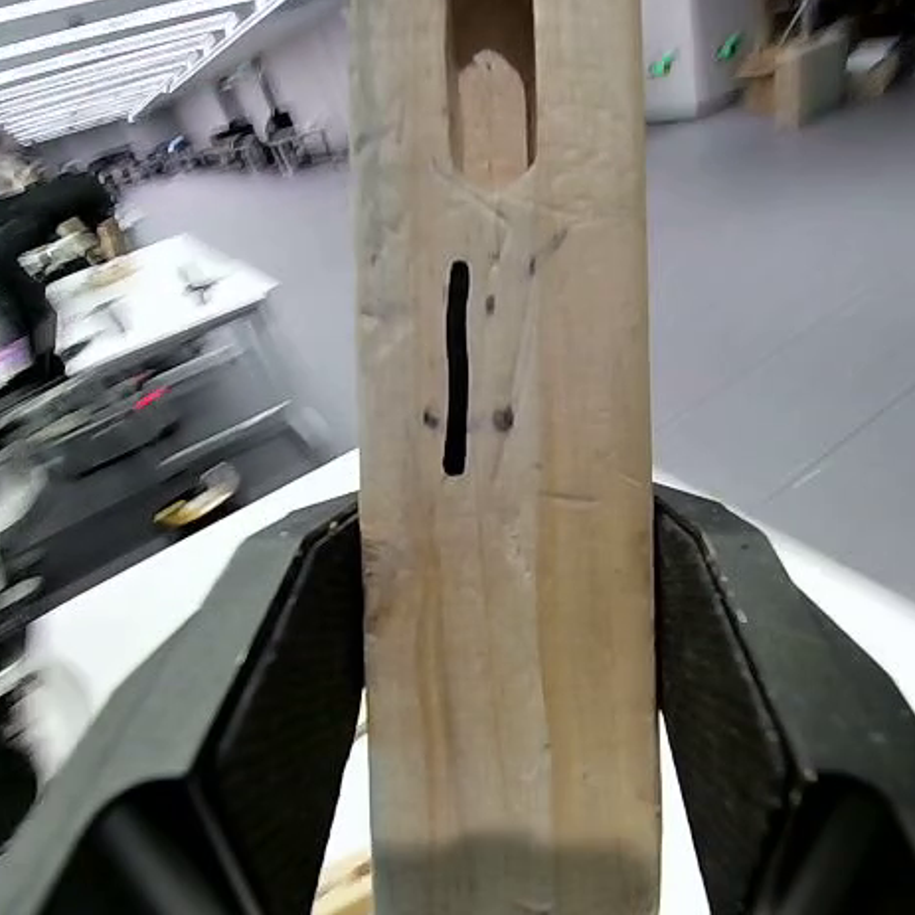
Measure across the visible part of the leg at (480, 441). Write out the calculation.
Actual span ≈ 3.9 cm
Endpoints: (359, 444), (652, 437)
Apparent span = √((652 - 359)² + (444 - 437)²) = 293 px
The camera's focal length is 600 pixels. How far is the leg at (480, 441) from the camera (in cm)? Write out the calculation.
Distance from the camera = focal length · actual span / apparent span = 600 · 3.9 / 293 = 8.0 cm
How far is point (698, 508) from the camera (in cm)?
7.8
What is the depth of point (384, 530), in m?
0.081
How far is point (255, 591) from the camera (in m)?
0.066
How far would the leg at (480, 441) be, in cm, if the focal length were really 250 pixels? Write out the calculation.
Distance from the camera = focal length · actual span / apparent span = 250 · 3.9 / 293 = 3.3 cm
